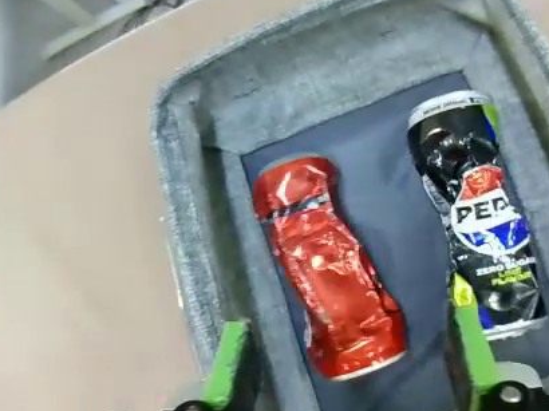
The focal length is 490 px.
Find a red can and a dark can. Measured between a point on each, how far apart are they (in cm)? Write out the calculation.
Red can: pixel (331, 281), depth ≈ 26.3 cm
Dark can: pixel (484, 236), depth ≈ 23.4 cm
Difference across the image ≈ 8.1 cm
Depth difference = 26.3 − 23.4 = 2.9 cm
Total distance = √(difference across the image² + depth difference²) = √(8.1² + 2.9²) = 8.6 cm
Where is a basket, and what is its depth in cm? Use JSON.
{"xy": [181, 281], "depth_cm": 25.2}
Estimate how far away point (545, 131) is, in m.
0.248
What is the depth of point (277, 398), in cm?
28.7
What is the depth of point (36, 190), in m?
0.401
